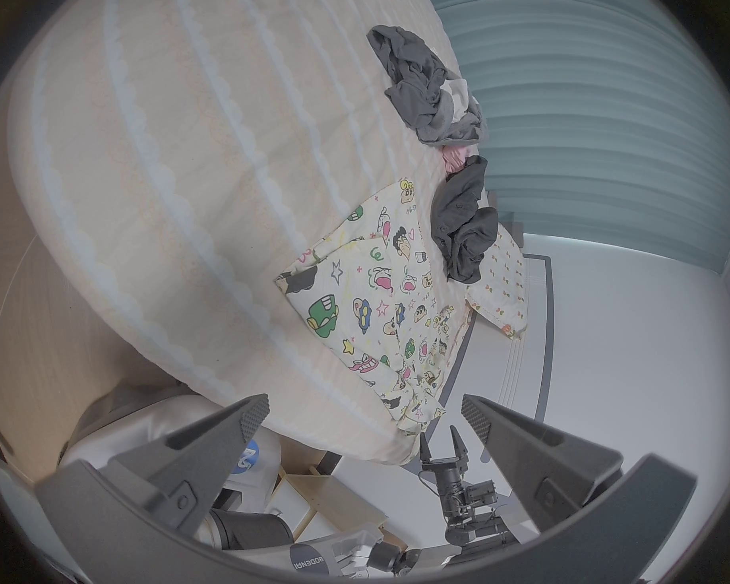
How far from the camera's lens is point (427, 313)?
487 mm

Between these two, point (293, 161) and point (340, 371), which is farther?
point (340, 371)

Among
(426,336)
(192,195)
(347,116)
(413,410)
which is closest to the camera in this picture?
(192,195)

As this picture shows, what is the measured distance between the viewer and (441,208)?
44.8 cm

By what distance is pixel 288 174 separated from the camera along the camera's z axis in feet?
0.591

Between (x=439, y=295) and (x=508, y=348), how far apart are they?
62.9 centimetres

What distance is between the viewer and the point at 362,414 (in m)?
0.342

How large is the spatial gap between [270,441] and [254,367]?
376 millimetres

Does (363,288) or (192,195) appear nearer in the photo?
(192,195)

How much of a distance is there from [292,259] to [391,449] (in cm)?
57.6

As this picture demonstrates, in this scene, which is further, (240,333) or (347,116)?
(347,116)

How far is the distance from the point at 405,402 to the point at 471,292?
2.043 feet

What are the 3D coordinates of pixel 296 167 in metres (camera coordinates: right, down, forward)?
(-0.070, -0.127, 0.185)

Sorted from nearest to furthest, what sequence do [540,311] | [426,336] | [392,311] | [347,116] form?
[347,116] → [392,311] → [426,336] → [540,311]

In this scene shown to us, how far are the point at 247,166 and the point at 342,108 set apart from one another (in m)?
0.160

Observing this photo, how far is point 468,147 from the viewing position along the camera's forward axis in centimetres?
46.5

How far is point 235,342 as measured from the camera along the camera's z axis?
0.167 meters

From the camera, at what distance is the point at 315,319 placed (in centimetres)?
20.9

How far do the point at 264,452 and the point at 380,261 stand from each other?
1.661ft

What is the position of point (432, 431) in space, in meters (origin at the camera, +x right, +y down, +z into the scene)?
(0.289, 0.591, 0.740)

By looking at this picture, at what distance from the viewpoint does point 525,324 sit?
855 millimetres

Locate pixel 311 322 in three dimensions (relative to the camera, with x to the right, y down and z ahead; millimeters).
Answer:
(-56, 31, 210)

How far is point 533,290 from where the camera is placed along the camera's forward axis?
101.0cm
